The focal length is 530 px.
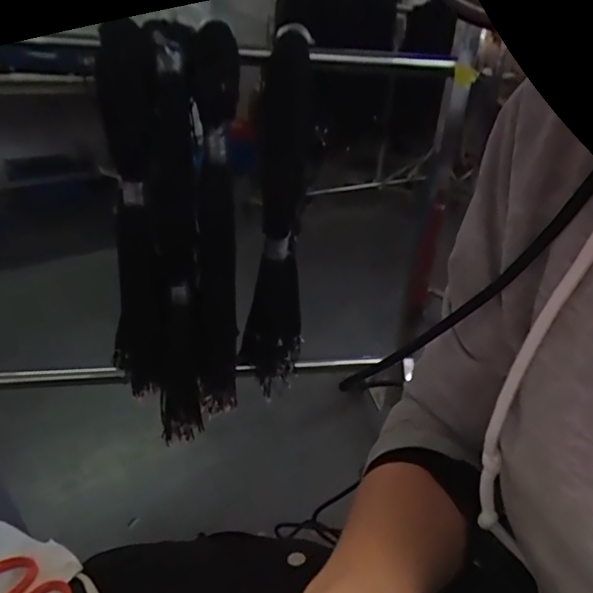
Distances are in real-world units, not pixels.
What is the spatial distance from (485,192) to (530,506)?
0.145 meters

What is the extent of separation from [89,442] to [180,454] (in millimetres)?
242

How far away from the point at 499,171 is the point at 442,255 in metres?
1.090

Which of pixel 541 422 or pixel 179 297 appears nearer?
pixel 541 422

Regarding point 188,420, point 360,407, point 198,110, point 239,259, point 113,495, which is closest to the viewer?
point 198,110

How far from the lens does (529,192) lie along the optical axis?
23.5cm

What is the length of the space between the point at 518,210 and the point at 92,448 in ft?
4.632

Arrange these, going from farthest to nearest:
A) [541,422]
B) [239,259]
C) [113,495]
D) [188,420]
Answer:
[113,495] > [188,420] > [239,259] > [541,422]

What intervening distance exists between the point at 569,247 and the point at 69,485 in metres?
1.444

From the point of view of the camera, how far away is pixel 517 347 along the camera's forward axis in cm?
26.1

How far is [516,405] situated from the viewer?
0.802 ft

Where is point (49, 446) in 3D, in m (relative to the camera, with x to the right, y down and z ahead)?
(-0.630, 0.382, 1.361)

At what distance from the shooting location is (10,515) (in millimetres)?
1284

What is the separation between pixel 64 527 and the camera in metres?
1.351

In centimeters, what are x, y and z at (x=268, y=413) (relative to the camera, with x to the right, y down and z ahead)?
(-7.9, 33.1, 150.8)

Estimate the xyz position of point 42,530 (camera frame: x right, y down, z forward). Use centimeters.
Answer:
(-61.9, 57.0, 130.4)

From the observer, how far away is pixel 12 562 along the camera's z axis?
1.184 feet

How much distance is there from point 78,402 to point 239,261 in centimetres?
64.5

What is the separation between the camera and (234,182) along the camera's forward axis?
1.107 metres

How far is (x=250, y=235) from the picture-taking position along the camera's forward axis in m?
1.126

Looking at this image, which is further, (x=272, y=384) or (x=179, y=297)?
(x=272, y=384)

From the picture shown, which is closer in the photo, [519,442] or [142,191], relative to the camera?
[519,442]

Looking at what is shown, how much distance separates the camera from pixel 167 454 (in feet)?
4.865
